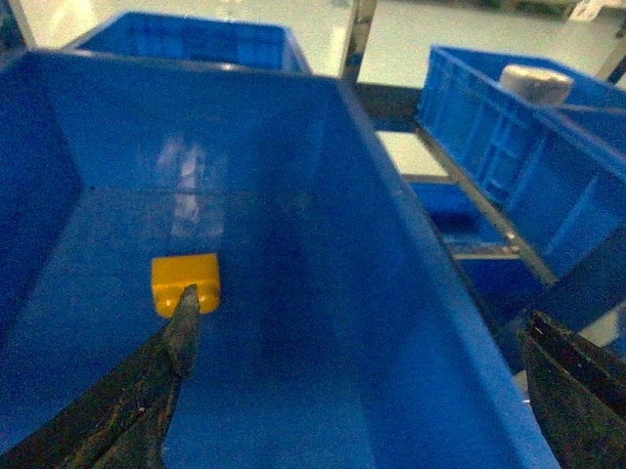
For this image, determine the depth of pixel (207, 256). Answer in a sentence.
The camera is separated from pixel (207, 256) by 40.1 cm.
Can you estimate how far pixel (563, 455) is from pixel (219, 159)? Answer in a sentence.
distance from pixel (219, 159) to pixel (563, 455) is roughly 49.4 cm
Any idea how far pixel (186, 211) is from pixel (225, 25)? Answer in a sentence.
The actual distance between pixel (186, 211) and pixel (225, 25) is close to 50.3 cm.
